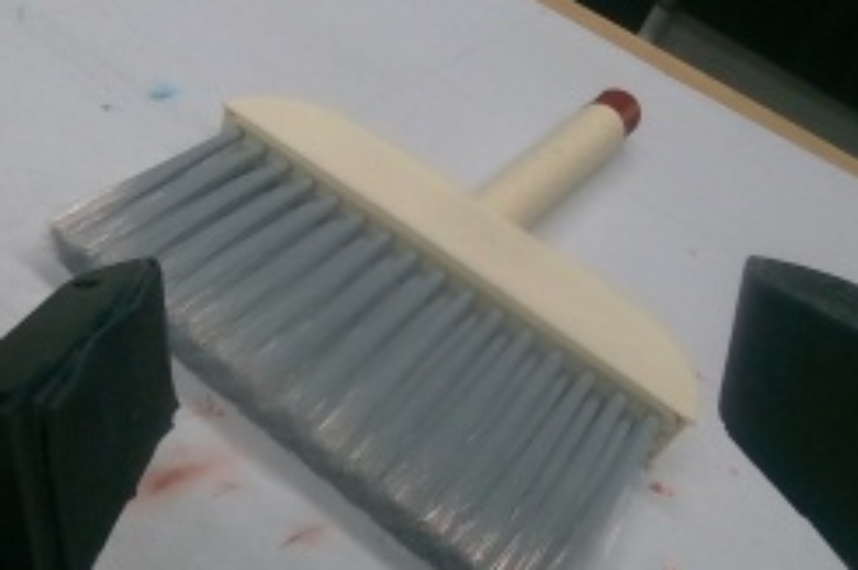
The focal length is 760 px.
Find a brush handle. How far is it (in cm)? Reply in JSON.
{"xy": [576, 148], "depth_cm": 28.2}
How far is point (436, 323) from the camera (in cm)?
19.9
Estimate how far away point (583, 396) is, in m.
0.194
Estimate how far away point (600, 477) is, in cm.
17.9
